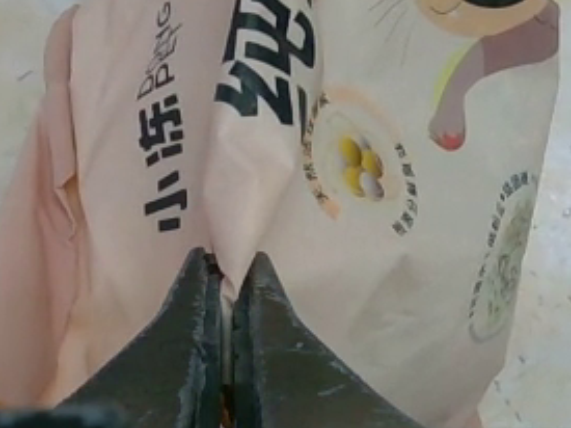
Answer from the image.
I'd like to know how much farther the surface at (148, 79) is than the surface at (270, 123) from where the camera is. Use cm.
4.3 centimeters
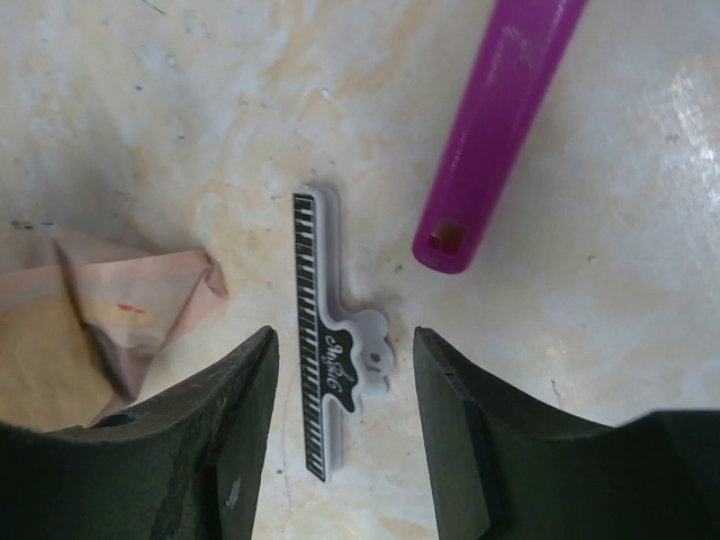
I'd like to know how much farther the surface at (287, 28) is than the surface at (471, 176) from where the camera is. Use cm.
4.1 centimeters
